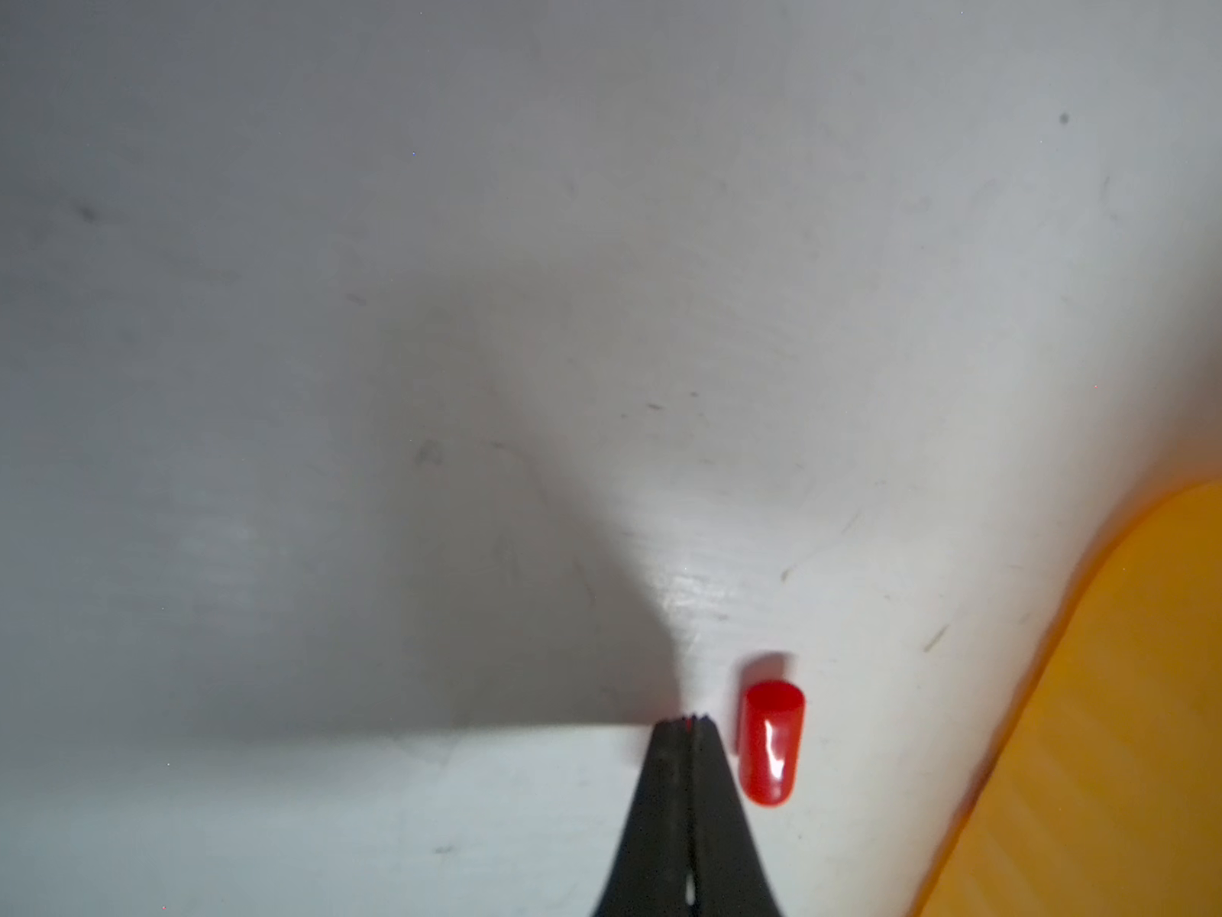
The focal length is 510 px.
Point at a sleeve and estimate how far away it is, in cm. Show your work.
Pixel: (771, 743)
Edge pixels: (758, 804), (776, 679)
Size in pixels = √((776 - 758)² + (804 - 679)²) = 126 px
Actual size ≈ 2.5 cm
Distance from the camera = focal length × actual size / size in pixels = 510 × 2.5 / 126 = 10.1 cm
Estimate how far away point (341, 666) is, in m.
0.075
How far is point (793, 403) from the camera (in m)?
0.084
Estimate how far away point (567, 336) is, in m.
0.069
